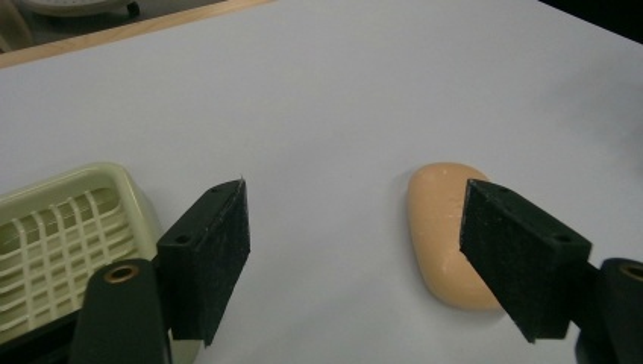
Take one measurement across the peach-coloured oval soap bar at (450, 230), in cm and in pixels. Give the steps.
Real size ≈ 8.8 cm
Opposite edges: (443, 162), (459, 307)
Apparent size = √((459 - 443)² + (307 - 162)²) = 146 px
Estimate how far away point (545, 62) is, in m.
0.321
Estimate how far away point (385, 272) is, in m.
0.186
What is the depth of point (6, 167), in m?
0.225
